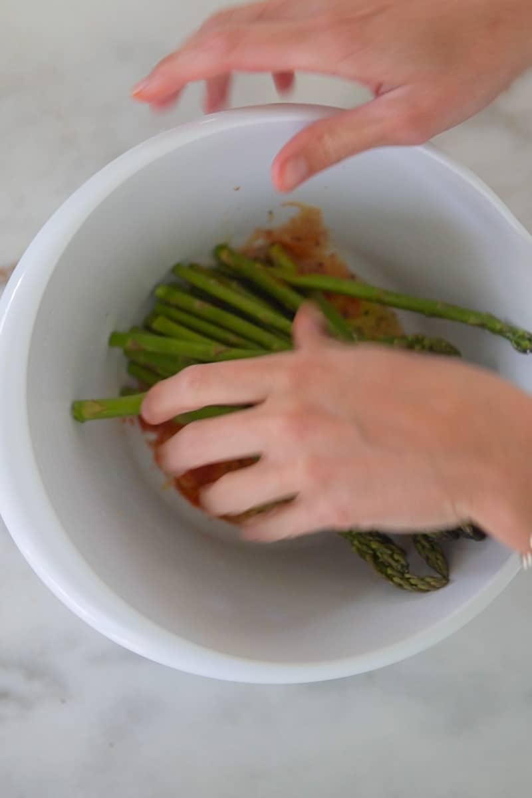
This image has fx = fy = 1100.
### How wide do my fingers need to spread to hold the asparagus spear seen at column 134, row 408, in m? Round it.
0.01m

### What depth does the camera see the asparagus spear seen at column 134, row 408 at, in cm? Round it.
51cm

